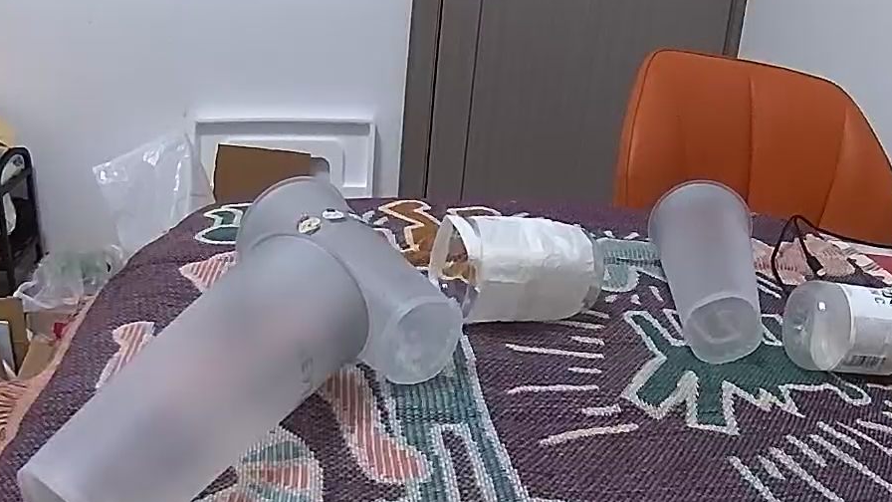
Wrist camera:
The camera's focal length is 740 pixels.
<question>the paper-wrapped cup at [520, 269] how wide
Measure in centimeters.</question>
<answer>6.8 cm</answer>
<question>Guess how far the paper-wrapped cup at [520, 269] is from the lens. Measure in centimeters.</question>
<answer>45.2 cm</answer>
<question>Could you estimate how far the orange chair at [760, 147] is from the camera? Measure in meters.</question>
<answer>0.978 m</answer>
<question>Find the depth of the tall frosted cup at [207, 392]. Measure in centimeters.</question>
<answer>30.5 cm</answer>
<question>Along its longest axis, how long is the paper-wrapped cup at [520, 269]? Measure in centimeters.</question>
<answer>11.2 cm</answer>
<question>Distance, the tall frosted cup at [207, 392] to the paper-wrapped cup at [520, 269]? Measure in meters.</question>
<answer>0.215 m</answer>
